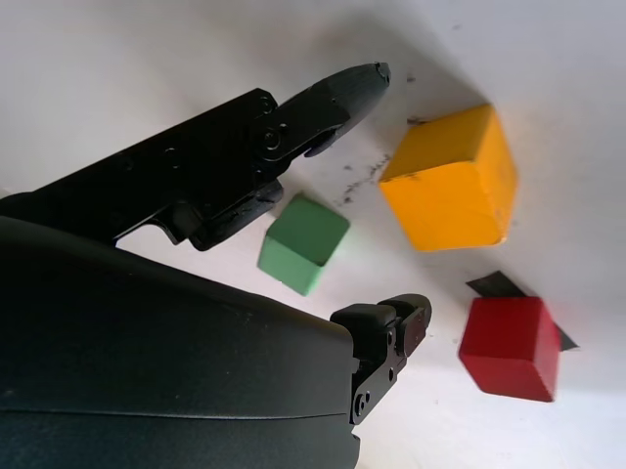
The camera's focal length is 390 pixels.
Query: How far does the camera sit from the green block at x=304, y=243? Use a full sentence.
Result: The estimated depth of the green block at x=304, y=243 from the camera is 261 millimeters.
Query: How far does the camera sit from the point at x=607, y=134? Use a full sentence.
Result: The estimated depth of the point at x=607, y=134 from the camera is 169 millimeters.
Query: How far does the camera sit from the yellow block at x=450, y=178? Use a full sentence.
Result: The estimated depth of the yellow block at x=450, y=178 from the camera is 162 millimeters.
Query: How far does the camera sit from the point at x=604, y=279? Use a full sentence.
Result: The estimated depth of the point at x=604, y=279 from the camera is 217 millimeters.
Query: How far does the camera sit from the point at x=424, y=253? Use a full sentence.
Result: The estimated depth of the point at x=424, y=253 from the camera is 268 millimeters.
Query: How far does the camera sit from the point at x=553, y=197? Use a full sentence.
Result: The estimated depth of the point at x=553, y=197 from the camera is 200 millimeters.
